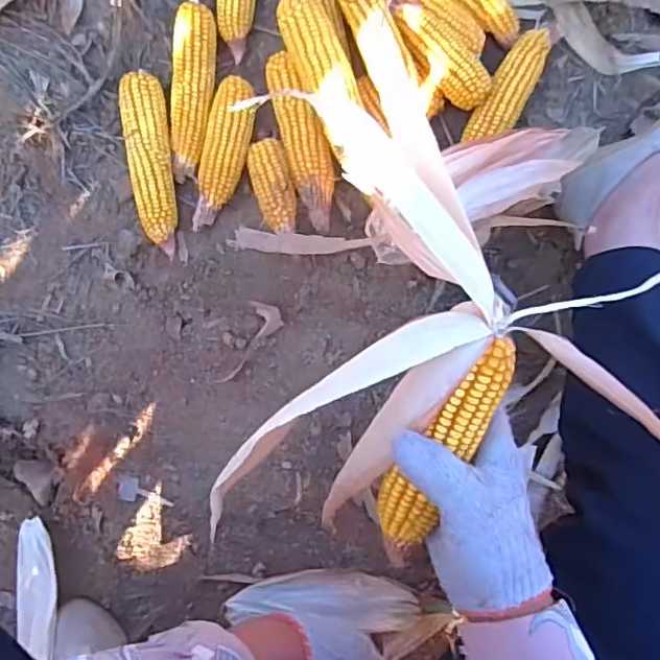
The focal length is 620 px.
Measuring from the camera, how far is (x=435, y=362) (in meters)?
0.364

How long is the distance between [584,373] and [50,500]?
0.580 metres

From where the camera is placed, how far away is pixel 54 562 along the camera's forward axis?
0.673m

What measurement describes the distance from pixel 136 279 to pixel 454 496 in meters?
0.462

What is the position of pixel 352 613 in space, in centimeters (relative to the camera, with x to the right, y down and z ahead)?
(2.4, 30.5, 66.5)

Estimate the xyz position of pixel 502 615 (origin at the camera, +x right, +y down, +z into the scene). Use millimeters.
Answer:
(98, 162, 351)

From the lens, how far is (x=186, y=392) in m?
0.691

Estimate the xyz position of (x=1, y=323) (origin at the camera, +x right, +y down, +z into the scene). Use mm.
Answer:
(-366, -8, 688)

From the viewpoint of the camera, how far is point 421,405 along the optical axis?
366mm

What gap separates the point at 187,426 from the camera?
2.259 ft

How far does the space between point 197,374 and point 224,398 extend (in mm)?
40

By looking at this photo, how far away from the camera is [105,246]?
0.690m

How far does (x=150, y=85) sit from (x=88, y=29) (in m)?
0.104

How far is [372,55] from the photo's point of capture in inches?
25.38

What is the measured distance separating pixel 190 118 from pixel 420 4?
0.906 ft

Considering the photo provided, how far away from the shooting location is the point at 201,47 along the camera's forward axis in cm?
66.2

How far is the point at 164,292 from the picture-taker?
0.687 metres

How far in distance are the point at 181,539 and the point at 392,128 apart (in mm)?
505
